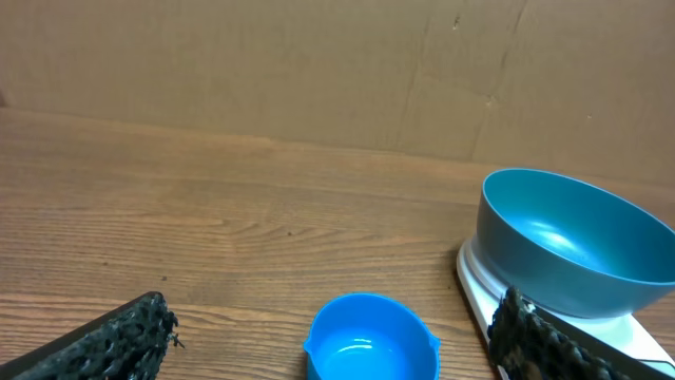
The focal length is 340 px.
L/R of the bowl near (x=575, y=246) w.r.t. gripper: right
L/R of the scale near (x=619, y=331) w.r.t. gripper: right
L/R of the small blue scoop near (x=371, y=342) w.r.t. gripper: right
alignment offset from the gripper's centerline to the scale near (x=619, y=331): 24.6cm to the right, 16.9cm down
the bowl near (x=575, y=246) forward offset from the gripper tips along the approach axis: 22.7cm
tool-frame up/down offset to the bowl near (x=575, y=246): 13.9cm down
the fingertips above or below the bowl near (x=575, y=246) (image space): below
